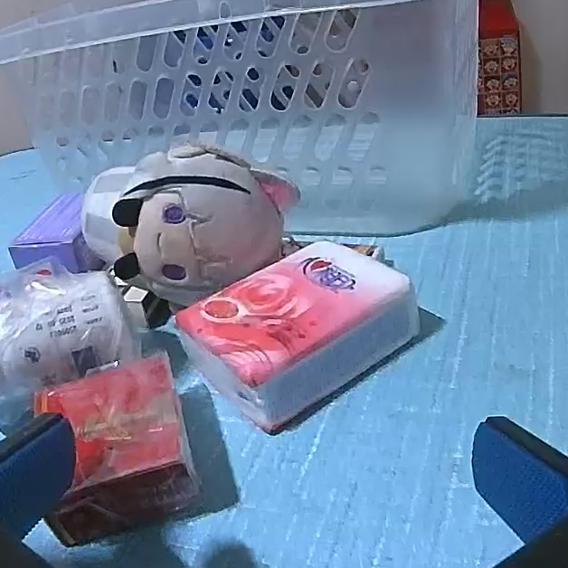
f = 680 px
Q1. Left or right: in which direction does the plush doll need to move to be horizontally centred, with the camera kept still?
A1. right

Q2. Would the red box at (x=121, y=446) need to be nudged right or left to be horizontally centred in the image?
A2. right

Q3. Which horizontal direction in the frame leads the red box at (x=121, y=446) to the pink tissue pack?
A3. right

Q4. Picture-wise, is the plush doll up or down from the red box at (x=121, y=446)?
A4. up

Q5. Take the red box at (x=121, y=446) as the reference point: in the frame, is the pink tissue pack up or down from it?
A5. up

